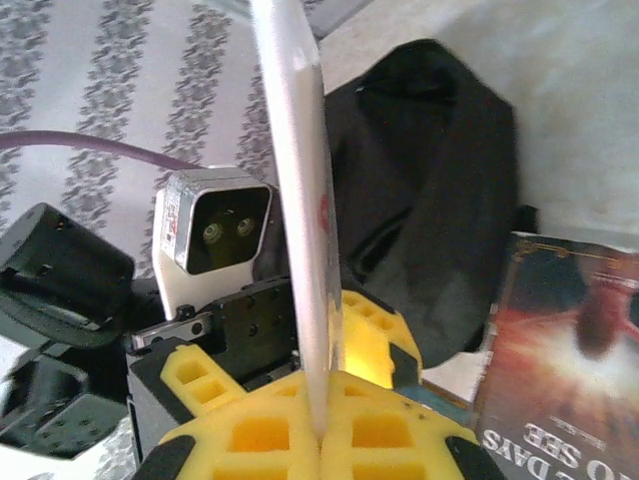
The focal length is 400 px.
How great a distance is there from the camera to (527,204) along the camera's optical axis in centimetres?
31.5

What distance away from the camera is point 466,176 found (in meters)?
0.304

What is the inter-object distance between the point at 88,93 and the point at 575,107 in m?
0.689

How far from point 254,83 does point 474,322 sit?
647mm

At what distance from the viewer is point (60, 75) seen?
627 millimetres

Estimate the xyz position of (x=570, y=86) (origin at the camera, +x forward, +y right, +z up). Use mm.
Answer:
(311, 199, 122)

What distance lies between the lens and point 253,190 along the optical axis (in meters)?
0.179

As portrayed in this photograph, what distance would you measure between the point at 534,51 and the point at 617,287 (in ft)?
0.722

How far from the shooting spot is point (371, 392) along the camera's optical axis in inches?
3.10

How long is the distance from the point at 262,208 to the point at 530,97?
281 mm

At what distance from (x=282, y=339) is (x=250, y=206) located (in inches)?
3.11

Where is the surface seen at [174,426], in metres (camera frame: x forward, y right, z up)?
(0.120, -0.045, -0.057)

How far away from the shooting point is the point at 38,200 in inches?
24.68

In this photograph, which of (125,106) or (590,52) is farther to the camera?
(125,106)

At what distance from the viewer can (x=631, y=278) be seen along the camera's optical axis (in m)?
0.241

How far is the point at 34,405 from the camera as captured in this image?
0.761 feet

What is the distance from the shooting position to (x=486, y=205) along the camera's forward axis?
301 millimetres

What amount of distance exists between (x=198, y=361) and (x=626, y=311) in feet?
0.830

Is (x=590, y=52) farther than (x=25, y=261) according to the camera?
Yes

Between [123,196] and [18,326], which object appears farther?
[123,196]

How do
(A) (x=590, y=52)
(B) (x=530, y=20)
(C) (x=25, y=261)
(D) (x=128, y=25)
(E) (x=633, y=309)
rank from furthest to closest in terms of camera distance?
(D) (x=128, y=25) > (B) (x=530, y=20) > (A) (x=590, y=52) > (E) (x=633, y=309) > (C) (x=25, y=261)

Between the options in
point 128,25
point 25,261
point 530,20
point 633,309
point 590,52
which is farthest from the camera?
point 128,25

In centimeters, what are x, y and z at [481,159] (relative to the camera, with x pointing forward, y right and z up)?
(30.2, 12.4, 6.2)
